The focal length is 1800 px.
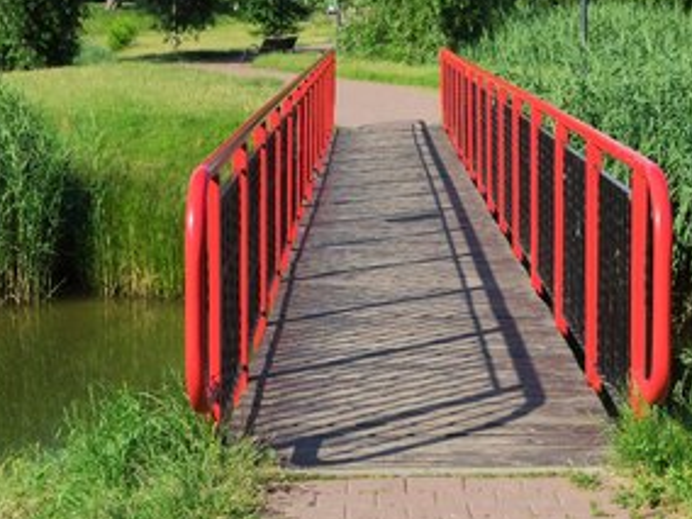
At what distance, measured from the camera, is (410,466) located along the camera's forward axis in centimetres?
719

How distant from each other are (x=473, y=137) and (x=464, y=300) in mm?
7752

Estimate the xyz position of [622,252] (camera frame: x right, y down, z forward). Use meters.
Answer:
(1.21, -0.03, 7.87)

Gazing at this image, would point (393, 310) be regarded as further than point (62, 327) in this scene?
No

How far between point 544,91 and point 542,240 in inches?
274

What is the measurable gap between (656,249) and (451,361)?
2256mm

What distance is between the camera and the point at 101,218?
55.0 feet

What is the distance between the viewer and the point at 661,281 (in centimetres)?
719

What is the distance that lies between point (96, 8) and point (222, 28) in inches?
207

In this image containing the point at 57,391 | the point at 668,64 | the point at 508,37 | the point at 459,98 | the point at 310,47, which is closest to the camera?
the point at 57,391

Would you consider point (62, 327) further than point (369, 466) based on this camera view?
Yes

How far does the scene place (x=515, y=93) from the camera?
13.8m

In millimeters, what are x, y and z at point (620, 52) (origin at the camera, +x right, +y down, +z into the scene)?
(2896, -2186, 19052)

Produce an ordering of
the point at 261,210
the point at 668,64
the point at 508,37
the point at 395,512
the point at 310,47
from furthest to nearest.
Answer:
the point at 310,47 → the point at 508,37 → the point at 668,64 → the point at 261,210 → the point at 395,512

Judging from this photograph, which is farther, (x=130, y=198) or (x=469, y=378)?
(x=130, y=198)

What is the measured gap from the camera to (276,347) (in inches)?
384

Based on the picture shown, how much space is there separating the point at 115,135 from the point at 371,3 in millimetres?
23047

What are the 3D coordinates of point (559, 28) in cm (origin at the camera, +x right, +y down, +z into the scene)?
(362, -392, 3068)

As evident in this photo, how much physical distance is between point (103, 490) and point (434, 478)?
1.31m

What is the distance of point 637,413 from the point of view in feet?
24.0

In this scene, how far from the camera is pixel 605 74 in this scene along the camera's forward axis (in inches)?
624

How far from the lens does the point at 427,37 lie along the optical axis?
40956 millimetres

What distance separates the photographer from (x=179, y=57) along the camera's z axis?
47446mm
